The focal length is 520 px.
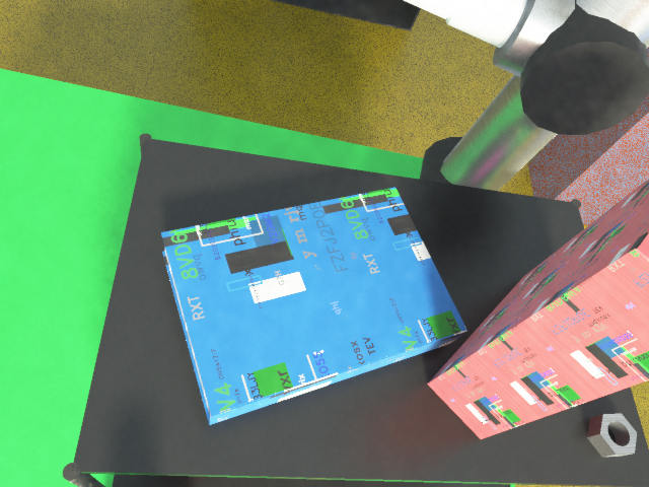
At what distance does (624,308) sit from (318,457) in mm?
237

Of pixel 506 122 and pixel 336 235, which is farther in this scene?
pixel 506 122

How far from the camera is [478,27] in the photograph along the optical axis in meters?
0.494

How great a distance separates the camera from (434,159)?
2.417 ft

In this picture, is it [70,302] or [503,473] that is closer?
[503,473]

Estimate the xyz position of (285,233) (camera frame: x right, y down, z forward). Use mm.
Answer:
(-33, -8, 440)

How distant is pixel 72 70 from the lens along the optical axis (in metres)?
1.631

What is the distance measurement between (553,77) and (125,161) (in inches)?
22.47

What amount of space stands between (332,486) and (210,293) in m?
0.326

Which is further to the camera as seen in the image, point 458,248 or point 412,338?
point 458,248

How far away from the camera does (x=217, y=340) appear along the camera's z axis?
1.254 ft

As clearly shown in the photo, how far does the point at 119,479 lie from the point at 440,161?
0.551 meters

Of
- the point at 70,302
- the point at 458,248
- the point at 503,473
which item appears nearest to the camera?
the point at 503,473

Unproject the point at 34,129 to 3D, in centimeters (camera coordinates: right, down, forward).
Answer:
(-41.3, -16.3, 74.7)

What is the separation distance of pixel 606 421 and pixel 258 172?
14.90 inches

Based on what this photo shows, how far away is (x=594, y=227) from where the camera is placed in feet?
1.304

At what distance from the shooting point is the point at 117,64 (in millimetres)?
1685

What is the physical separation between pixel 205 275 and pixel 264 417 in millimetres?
117

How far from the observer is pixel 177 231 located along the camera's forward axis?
1.370ft

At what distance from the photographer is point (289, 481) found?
0.590 m

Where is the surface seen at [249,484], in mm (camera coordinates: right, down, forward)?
(-82, 267, 579)

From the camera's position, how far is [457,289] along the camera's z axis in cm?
49.3

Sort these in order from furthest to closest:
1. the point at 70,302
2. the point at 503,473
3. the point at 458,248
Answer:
1. the point at 70,302
2. the point at 458,248
3. the point at 503,473
